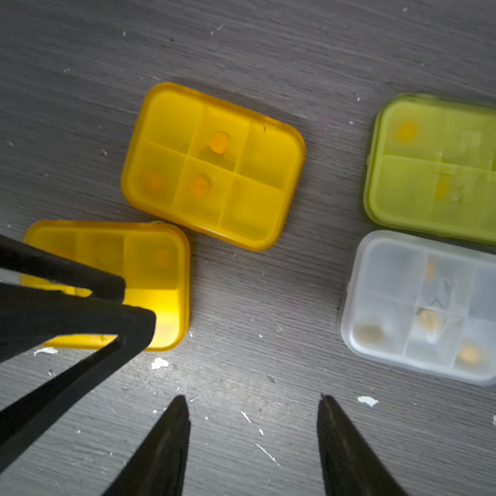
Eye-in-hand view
Tell me the distance from the viewpoint to the green lid @ 456,160. Use mm. Roughly is fine. Say it as you would aloud.
One hundred forty-nine millimetres
to point at the green lid @ 456,160 how must the gripper move in left right and up down
Use mm. Roughly is fine. Say it as you would aloud.
Right one hundred three millimetres, up sixty-one millimetres
